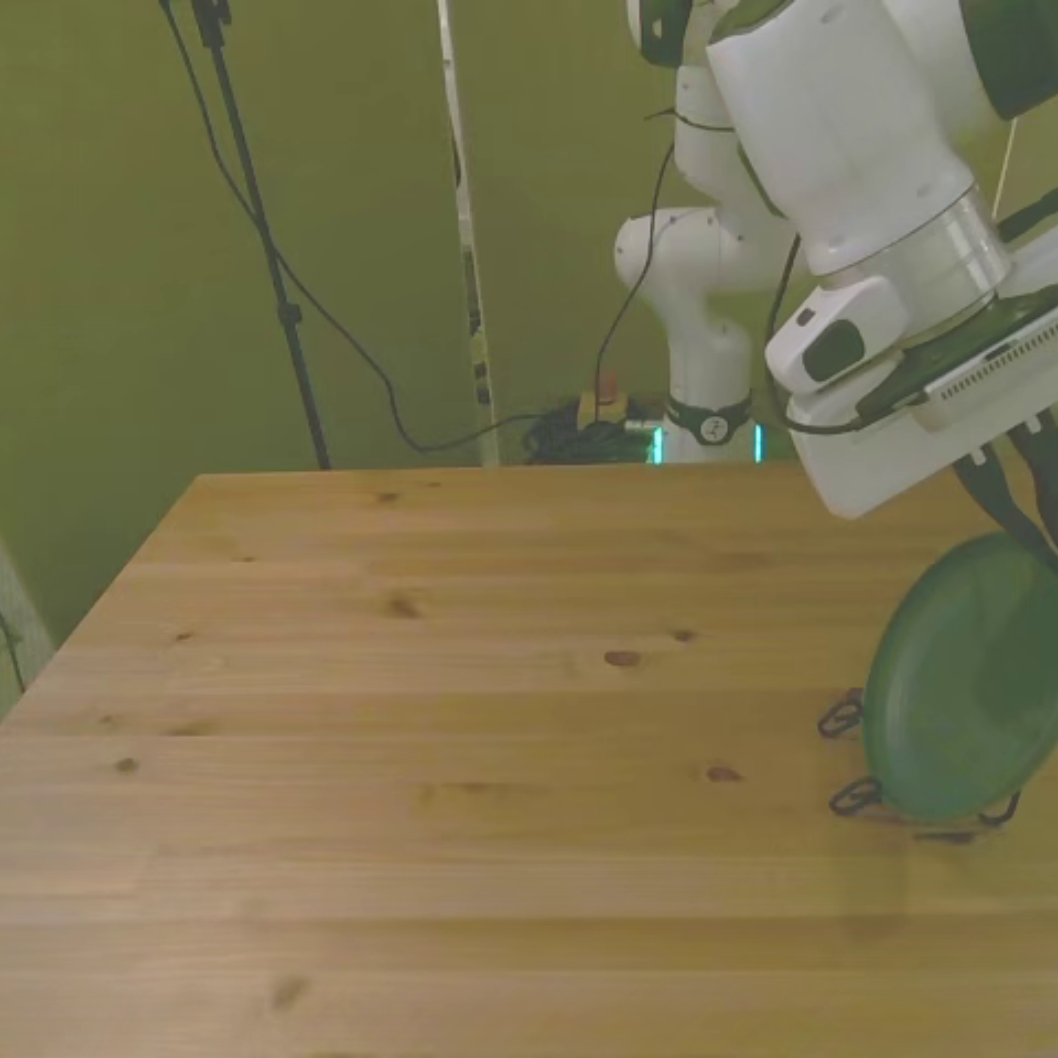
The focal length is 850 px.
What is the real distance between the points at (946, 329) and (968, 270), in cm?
3.1
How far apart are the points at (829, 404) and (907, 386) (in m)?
0.044
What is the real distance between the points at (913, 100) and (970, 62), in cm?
7.4
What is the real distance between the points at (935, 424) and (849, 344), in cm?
7.1
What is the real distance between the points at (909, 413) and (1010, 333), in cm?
6.2
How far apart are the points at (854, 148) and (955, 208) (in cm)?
5.6
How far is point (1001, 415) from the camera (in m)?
0.448
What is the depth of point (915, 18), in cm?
42.7
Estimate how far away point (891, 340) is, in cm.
41.8
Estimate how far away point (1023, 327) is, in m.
0.435
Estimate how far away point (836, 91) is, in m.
0.375
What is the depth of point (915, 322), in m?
0.412
